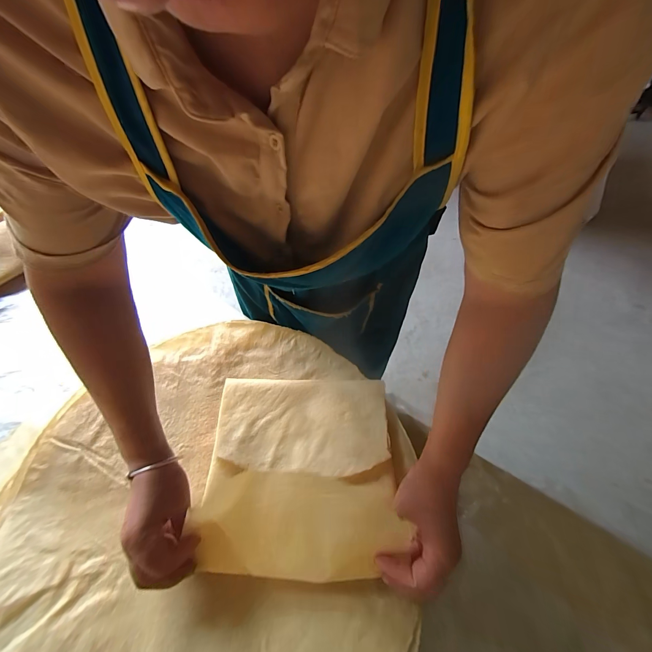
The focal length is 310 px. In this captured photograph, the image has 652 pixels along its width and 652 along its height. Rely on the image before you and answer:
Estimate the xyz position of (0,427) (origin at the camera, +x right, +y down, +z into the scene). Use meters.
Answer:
(-0.521, 0.162, 0.494)

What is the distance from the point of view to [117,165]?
0.22 metres

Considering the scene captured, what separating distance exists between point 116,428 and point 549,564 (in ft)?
1.82

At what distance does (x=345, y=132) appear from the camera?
0.18m

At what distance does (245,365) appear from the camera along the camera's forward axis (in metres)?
0.52

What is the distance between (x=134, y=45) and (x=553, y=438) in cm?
163.8

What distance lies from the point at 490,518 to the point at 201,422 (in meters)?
0.44

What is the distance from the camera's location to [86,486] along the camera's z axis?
1.349 ft

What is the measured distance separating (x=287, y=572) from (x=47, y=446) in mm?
368

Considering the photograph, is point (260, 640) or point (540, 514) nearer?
point (260, 640)

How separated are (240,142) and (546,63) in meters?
0.17

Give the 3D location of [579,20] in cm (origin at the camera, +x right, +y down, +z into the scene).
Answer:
(11.8, -14.3, 14.4)

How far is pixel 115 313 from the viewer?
34.1cm

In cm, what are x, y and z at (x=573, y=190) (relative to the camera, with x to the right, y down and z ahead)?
(17.3, -9.5, 21.6)

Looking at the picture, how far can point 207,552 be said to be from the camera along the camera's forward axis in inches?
14.02

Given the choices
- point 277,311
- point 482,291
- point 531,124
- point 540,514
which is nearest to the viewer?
point 531,124

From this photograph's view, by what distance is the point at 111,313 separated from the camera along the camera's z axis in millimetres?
337

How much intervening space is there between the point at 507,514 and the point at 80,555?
0.55 m

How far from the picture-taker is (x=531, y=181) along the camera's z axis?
0.679ft

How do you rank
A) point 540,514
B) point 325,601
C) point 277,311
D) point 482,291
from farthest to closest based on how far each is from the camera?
point 277,311 > point 540,514 > point 325,601 > point 482,291

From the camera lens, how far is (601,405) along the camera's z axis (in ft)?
4.40

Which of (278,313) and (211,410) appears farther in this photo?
(278,313)
